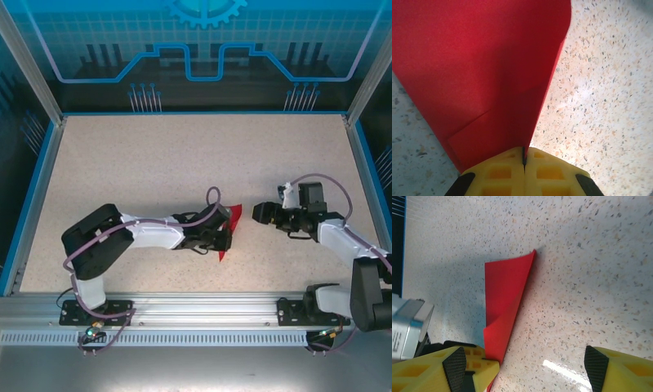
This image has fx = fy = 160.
Q: Relative to the hand, does the paper at (x=506, y=290) fall on the left or right? Answer in a sentence.
A: From the hand's current position, the paper at (x=506, y=290) is to the left.
Q: Robot, how far forward along the gripper's axis is the paper at (x=506, y=290) from your fingertips? Report lengths in millimetres. Answer in a sentence.
A: In the pointing direction, the distance still to close between the jaws and the paper at (x=506, y=290) is 116 millimeters.
